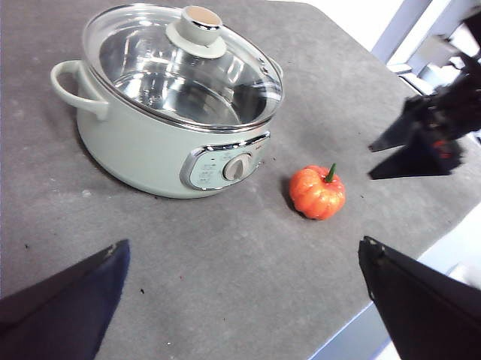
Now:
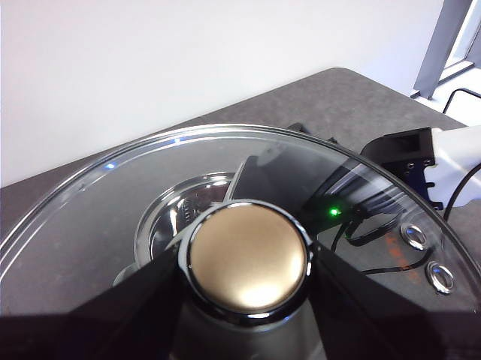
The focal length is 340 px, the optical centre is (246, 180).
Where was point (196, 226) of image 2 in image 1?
moved
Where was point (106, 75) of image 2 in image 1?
out of view
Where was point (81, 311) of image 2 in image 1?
on the gripper
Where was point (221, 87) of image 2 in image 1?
out of view
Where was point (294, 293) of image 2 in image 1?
moved
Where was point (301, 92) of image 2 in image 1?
[272, 11]
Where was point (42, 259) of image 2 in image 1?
out of view
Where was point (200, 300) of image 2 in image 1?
moved
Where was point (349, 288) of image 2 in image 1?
on the gripper
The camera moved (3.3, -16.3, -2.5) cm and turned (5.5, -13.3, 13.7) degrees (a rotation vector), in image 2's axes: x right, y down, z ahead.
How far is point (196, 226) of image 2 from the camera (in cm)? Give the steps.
Same point in image 1: it moved, so can't triangulate
Depth ≈ 11.4 cm
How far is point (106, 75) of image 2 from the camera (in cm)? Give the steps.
Same point in image 1: out of view, so can't triangulate
Depth ≈ 70.6 cm
